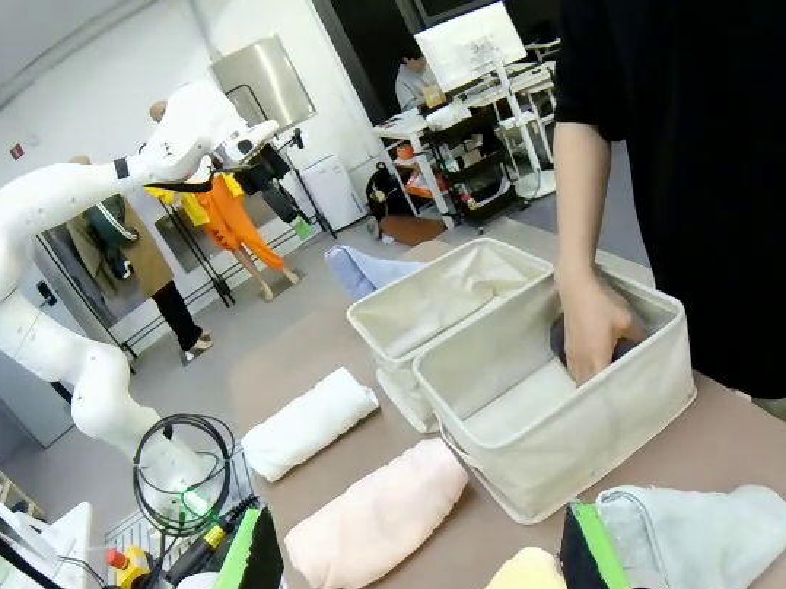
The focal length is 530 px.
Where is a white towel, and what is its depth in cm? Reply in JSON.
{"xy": [323, 414], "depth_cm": 79.4}
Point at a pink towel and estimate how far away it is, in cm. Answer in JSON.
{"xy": [363, 532], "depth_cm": 58.1}
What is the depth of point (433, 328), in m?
0.921
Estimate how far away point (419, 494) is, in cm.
59.1
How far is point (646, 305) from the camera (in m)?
0.603
